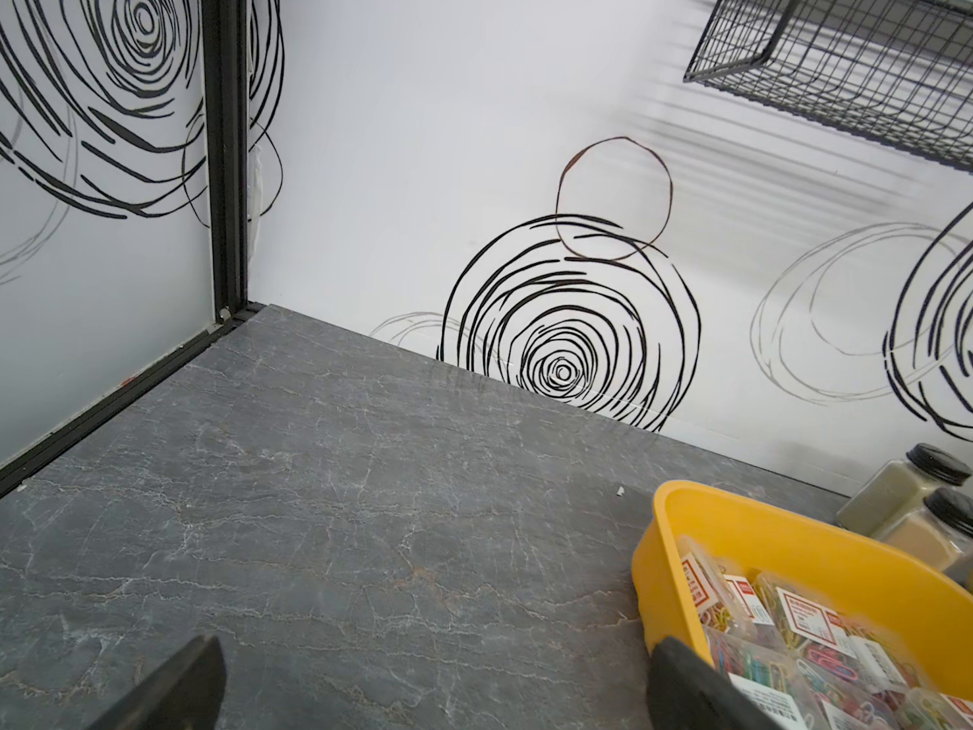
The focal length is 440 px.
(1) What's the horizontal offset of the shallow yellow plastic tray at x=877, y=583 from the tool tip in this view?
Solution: Right 34.4 centimeters
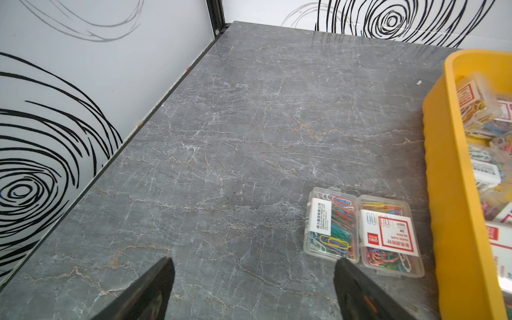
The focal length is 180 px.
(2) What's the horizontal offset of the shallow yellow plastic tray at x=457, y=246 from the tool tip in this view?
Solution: Right 17.3 centimeters
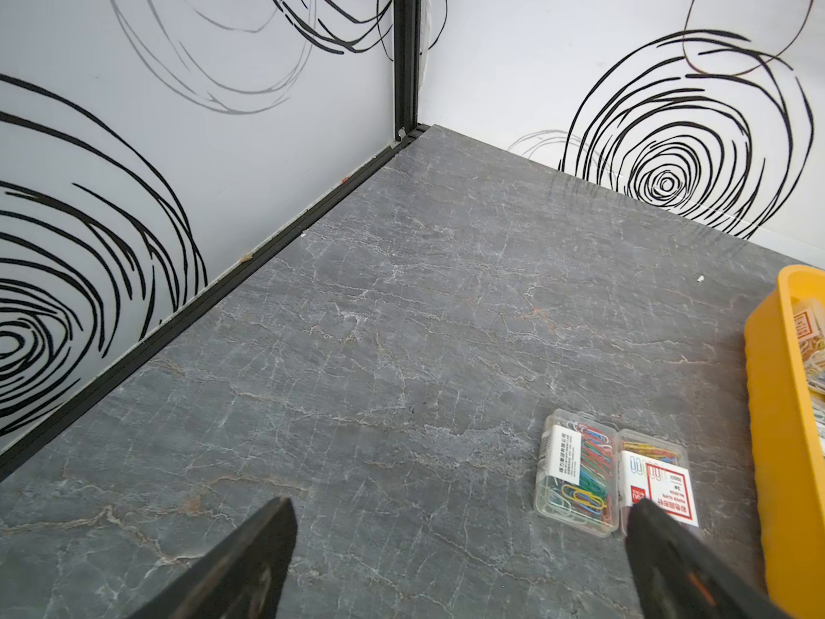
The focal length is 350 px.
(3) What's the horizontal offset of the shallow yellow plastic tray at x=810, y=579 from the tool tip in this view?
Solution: Right 19.2 centimeters
